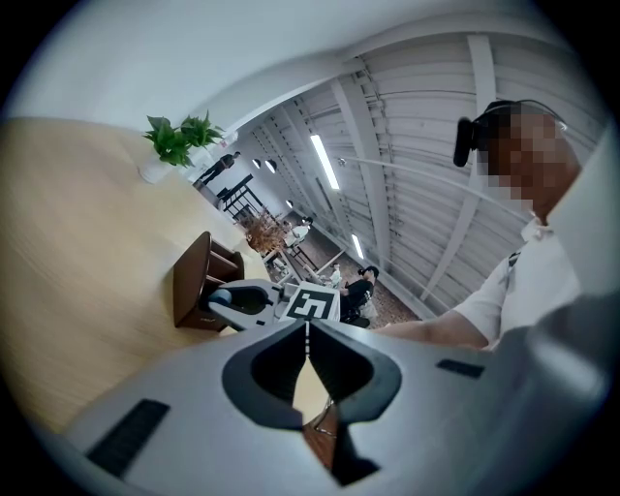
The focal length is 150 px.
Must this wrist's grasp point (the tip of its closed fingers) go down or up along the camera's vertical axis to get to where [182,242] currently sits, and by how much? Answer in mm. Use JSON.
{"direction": "up", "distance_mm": 68}

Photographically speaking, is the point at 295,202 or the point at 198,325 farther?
the point at 295,202

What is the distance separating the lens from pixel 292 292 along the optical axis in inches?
8.35

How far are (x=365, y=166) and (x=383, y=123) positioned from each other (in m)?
0.681

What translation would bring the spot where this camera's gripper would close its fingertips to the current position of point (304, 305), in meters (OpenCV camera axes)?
(-0.016, 0.022, 0.072)

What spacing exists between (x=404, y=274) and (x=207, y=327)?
460.4 centimetres

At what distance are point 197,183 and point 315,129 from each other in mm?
3270

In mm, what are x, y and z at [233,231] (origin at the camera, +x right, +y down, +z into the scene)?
(-449, -99, 795)

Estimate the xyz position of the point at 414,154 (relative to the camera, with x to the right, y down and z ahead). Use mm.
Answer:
(1386, -1255, 1520)

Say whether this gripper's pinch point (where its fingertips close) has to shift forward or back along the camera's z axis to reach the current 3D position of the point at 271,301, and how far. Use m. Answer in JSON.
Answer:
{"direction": "forward", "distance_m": 0.110}

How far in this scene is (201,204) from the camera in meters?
0.614

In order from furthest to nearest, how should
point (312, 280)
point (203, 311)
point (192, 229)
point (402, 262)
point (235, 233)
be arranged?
point (402, 262) → point (312, 280) → point (235, 233) → point (192, 229) → point (203, 311)

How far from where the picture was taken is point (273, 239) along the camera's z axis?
57.3cm

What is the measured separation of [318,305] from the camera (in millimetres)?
180

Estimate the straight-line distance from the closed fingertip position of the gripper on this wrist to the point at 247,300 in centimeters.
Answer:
17.9

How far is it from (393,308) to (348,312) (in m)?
2.957

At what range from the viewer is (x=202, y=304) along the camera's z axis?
0.188m

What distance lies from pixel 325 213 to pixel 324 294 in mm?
4419

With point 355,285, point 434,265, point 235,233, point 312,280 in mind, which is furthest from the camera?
point 434,265

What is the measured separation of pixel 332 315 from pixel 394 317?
181.23 inches

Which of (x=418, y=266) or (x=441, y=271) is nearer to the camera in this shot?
(x=441, y=271)

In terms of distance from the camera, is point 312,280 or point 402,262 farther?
point 402,262

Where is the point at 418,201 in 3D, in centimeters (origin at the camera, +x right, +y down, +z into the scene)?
(178.2, -77.4, 202.6)

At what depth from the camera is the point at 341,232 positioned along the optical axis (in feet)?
14.758

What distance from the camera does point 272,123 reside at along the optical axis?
142.52 inches

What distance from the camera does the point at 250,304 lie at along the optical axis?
9.42 inches

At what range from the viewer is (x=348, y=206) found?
4140 millimetres
